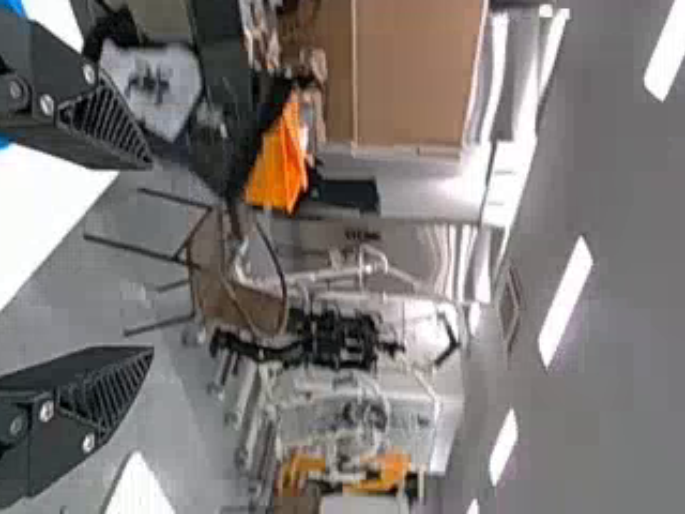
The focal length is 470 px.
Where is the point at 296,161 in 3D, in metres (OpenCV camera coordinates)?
(-0.149, -0.301, 1.459)

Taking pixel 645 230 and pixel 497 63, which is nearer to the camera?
pixel 645 230

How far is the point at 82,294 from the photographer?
1.854m

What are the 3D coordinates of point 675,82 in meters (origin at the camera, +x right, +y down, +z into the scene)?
(1.788, -0.945, 2.638)

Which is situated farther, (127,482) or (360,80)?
(360,80)

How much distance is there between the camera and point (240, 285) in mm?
2311

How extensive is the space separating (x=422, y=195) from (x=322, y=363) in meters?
2.636

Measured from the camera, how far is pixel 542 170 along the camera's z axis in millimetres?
4362

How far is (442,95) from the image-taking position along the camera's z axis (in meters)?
3.435

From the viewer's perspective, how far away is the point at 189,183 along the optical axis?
107.36 inches

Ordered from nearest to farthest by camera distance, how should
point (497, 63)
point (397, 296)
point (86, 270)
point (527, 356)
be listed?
point (86, 270)
point (497, 63)
point (527, 356)
point (397, 296)

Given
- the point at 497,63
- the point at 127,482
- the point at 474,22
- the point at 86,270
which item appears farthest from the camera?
the point at 497,63

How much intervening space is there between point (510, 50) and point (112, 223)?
11.464ft

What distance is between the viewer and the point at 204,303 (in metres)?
2.005

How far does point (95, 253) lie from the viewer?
6.302ft

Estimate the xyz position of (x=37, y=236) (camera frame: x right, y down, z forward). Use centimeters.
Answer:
(-39.7, -2.7, 57.1)

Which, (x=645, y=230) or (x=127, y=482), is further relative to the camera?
(x=645, y=230)

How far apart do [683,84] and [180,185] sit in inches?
108.84

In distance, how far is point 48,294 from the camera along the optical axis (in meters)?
1.658

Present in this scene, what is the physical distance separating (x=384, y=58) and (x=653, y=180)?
1830mm

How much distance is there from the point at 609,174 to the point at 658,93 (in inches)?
28.03

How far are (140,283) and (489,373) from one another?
4599 mm

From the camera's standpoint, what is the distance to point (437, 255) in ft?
17.853
